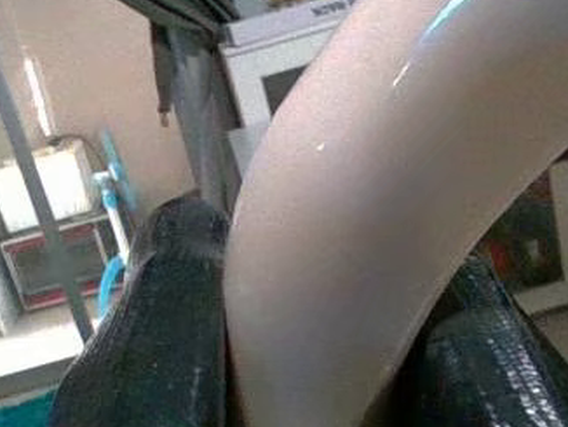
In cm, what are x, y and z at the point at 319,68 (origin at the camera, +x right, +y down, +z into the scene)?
(0.3, -1.3, 6.3)

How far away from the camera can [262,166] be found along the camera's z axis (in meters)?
0.065

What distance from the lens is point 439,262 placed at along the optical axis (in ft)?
0.201

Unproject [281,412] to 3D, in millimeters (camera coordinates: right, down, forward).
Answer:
(0, 18, 65)

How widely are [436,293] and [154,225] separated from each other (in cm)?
3.9

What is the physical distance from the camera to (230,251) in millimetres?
66

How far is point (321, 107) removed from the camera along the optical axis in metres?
0.061

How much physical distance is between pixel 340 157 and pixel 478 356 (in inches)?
0.78

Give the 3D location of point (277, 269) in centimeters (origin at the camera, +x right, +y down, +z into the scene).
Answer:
(-0.1, 0.5, 6.1)

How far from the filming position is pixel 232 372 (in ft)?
0.215

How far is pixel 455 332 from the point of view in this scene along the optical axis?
0.205 feet

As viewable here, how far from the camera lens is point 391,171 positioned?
0.058 metres

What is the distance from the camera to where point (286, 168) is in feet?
0.202

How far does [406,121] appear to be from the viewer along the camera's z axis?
5.7 cm
